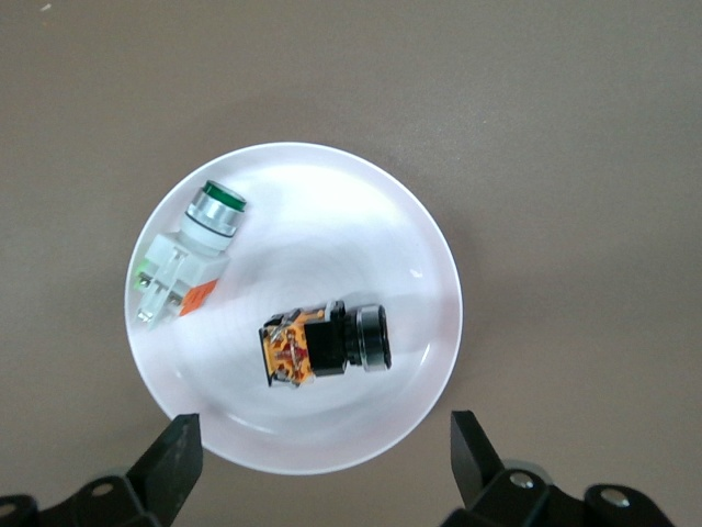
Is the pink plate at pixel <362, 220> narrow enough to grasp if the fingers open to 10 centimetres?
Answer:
No
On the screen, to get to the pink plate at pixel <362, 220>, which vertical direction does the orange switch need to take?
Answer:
up
